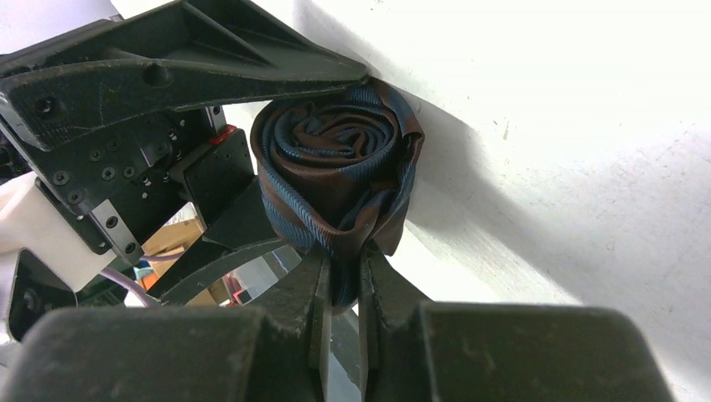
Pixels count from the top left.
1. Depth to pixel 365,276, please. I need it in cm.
10.1 centimeters, roughly.
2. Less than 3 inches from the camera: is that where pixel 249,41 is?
no
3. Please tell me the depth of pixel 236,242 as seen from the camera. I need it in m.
Around 0.206 meters.
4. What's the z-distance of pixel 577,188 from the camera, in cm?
Maybe 10.8 centimeters.
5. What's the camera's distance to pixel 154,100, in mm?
About 130 millimeters.
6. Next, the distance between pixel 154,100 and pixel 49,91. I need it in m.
0.030 meters
